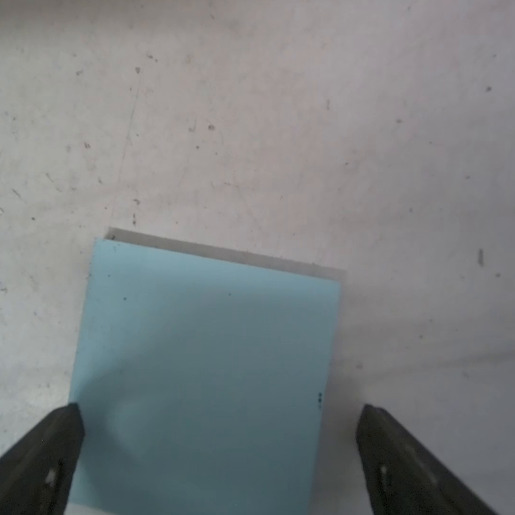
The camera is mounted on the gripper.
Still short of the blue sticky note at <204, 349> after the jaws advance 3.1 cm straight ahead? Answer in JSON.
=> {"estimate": false}
